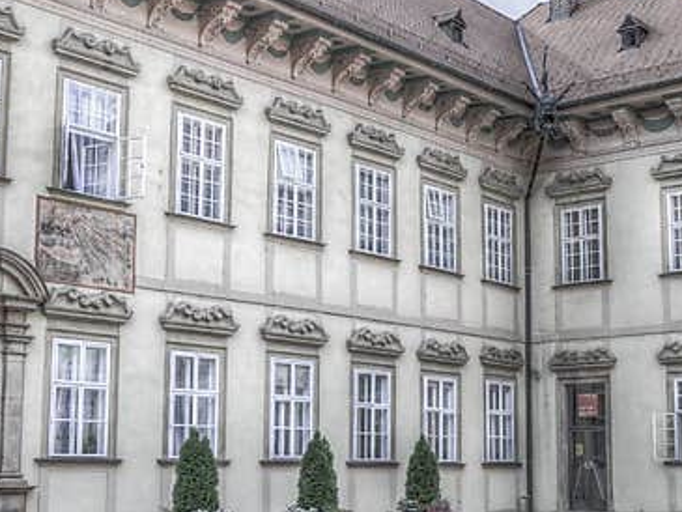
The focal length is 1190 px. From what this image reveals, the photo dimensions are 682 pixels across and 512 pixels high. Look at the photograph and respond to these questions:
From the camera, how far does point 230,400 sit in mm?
19633

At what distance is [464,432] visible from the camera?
24.0 m

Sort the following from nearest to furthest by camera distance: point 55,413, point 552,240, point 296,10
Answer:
1. point 55,413
2. point 296,10
3. point 552,240

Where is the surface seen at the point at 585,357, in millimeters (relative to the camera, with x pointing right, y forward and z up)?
(5277, 25218, -2188)

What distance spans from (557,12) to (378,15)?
7.95m

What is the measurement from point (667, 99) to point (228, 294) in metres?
10.5

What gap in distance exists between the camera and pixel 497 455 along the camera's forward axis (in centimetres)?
2497

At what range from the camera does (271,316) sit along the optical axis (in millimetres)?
20465

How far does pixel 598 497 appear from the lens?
24.8m

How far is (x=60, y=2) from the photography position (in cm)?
1852

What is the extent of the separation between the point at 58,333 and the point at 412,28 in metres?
11.1

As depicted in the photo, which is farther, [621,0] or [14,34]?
[621,0]

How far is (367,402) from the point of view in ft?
72.4

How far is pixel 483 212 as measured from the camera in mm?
25628

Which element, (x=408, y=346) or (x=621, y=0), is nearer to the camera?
(x=408, y=346)

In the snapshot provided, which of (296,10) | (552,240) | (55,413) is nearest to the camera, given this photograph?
(55,413)

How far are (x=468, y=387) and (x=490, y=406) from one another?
0.95 metres

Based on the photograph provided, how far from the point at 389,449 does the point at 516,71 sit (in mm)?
10099

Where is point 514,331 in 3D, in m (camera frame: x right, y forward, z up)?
(3.83, 25.92, -1.67)

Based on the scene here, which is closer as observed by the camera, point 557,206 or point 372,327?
point 372,327

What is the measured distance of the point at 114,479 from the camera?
58.5 ft

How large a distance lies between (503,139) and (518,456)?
698 centimetres

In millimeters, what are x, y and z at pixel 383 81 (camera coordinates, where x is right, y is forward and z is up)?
(844, 23028, 3320)
